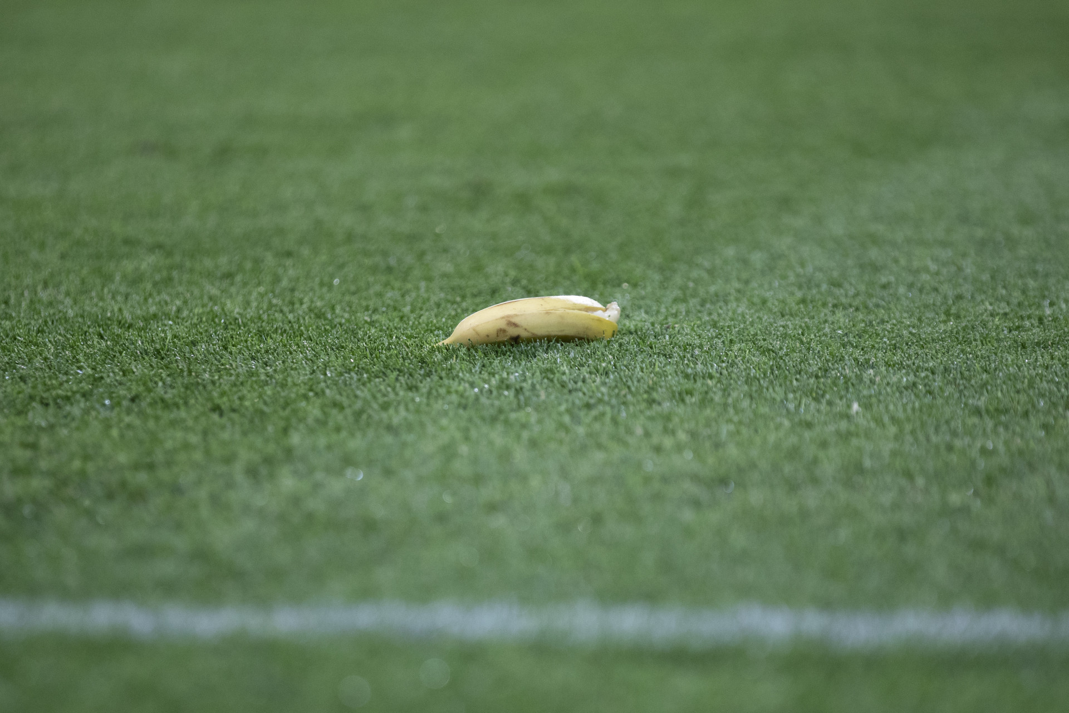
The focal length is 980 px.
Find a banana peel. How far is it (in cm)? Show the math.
Position in the image: (539, 321)
Edge pixels: (439, 342), (618, 315)
Apparent span = √((618 - 439)² + (342 - 315)²) = 181 px
Real span ≈ 16.0 cm
Distance = focal length × real span / apparent span = 980 × 16.0 / 181 = 86.6 cm
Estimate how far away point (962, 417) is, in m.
0.75
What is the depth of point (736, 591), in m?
0.60
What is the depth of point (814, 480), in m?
0.68
